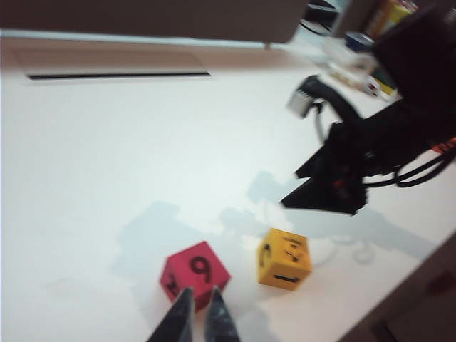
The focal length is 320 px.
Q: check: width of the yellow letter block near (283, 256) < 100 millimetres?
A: Yep
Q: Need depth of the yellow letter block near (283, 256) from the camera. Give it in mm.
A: 384
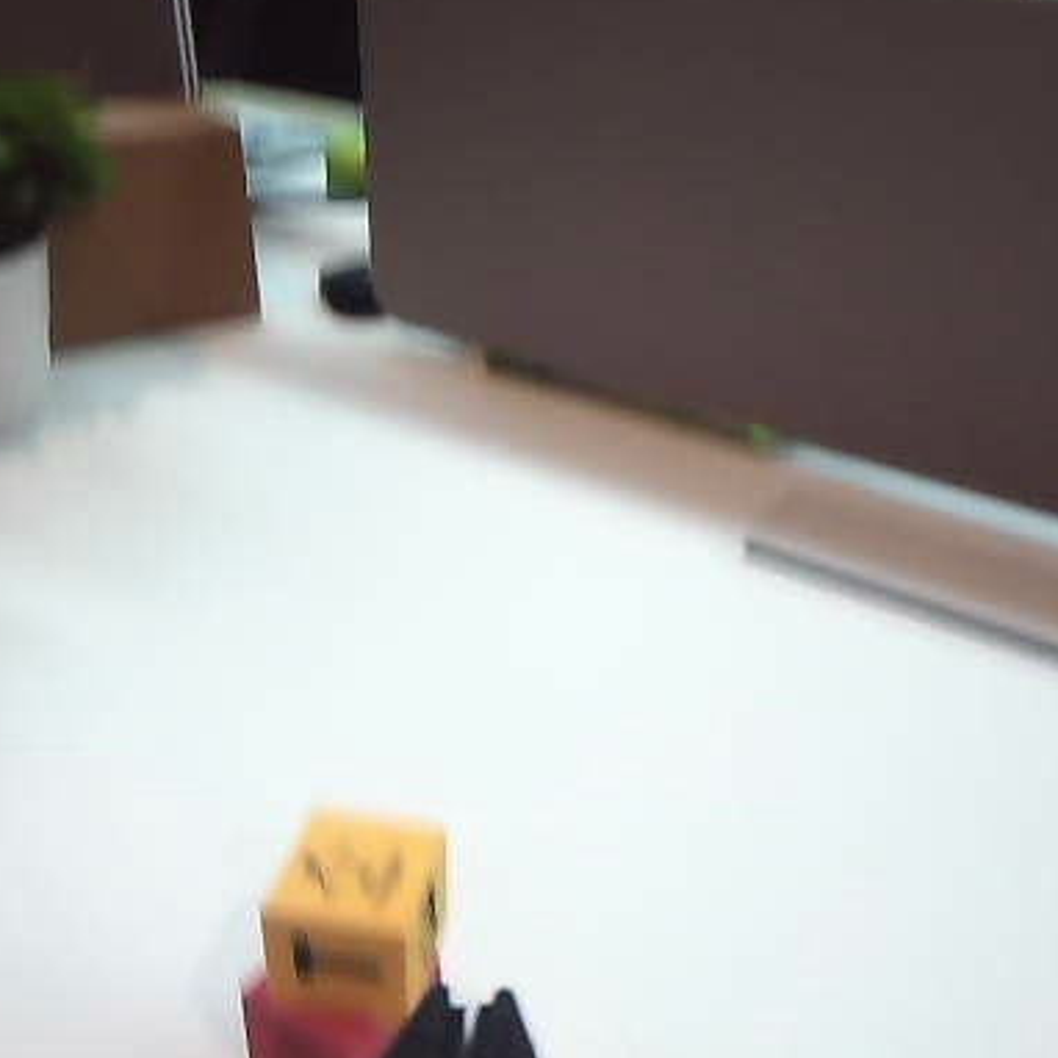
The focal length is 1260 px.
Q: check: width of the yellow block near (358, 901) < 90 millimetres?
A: Yep
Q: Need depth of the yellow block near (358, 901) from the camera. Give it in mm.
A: 411
